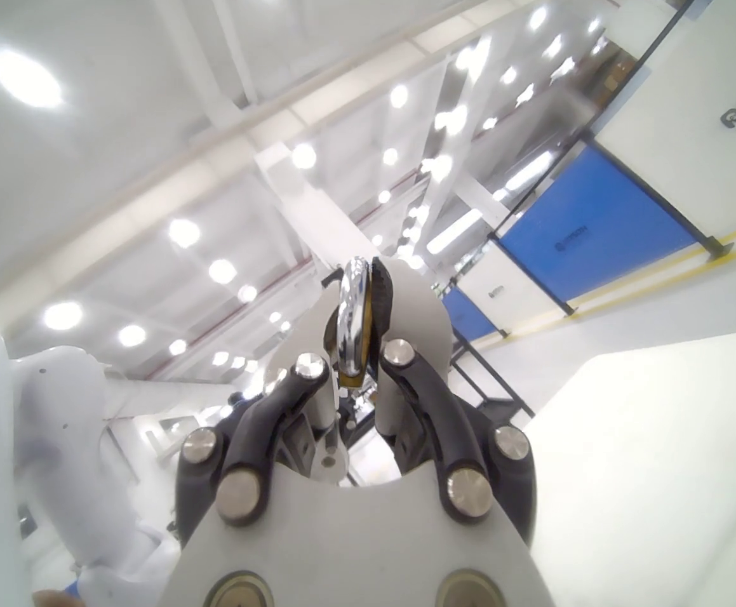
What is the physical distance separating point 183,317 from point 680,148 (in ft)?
22.935

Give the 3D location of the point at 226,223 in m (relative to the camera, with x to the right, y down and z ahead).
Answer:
(-2.271, -1.288, 4.798)

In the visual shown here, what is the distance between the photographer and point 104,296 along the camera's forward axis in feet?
14.391

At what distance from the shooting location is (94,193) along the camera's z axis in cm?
354.9

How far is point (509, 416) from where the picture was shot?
4.163 feet

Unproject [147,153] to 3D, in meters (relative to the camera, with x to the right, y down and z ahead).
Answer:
(-2.786, -1.892, 3.627)

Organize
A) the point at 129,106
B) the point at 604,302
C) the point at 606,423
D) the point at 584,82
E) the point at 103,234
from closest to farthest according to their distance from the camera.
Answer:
the point at 606,423 → the point at 604,302 → the point at 129,106 → the point at 103,234 → the point at 584,82

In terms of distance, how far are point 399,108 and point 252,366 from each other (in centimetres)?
682.2

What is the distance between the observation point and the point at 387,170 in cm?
605.1

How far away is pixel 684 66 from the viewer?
4.252ft

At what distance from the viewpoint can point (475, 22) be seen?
4273 millimetres

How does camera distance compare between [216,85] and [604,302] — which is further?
[216,85]

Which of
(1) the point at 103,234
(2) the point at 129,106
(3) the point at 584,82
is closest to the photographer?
(2) the point at 129,106

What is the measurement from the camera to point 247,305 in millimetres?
6738

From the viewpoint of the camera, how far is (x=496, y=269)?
3645mm

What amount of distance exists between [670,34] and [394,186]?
5.496 meters

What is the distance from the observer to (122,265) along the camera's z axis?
13.763 ft

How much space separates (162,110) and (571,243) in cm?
468.3

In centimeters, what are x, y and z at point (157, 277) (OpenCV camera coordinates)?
(-336.8, -41.8, 477.8)

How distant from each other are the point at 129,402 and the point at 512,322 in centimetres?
694.1

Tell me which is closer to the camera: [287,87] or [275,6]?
[275,6]

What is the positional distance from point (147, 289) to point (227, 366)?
337.9 cm
